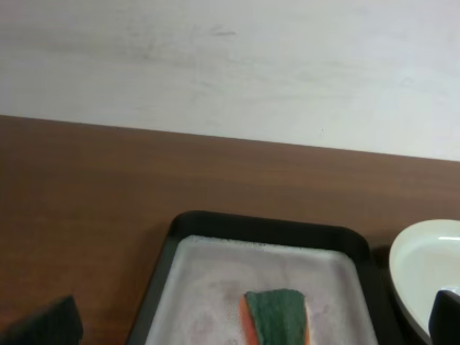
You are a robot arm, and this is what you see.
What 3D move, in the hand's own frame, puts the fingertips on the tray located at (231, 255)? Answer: Using the gripper's own axes, the move from the fingertips to the tray located at (231, 255) is 0.026 m to the left, 0.138 m down and 0.208 m forward.
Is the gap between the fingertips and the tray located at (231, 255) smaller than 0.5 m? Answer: yes
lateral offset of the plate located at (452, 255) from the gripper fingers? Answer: For the plate located at (452, 255): 0.208 m to the right.
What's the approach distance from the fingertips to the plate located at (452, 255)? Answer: The plate located at (452, 255) is 0.237 m ahead.
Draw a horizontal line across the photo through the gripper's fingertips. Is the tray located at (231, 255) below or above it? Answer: The tray located at (231, 255) appears above the gripper's fingertips in the photo.
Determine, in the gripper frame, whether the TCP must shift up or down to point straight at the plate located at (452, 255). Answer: For pointing at the plate located at (452, 255), the required vertical shift in gripper coordinates is down.
